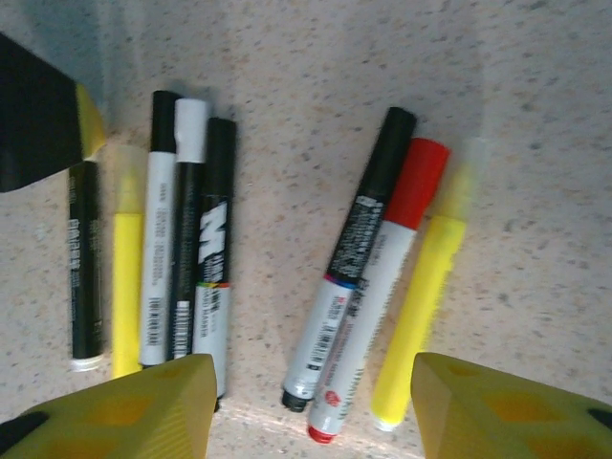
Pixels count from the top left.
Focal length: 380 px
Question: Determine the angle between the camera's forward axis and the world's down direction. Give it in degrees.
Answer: 13

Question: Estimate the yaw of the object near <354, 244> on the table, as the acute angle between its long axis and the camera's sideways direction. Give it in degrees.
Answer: 69

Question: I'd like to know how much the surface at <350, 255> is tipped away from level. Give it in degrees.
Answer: 2

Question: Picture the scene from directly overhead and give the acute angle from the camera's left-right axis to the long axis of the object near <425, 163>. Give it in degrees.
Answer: 70

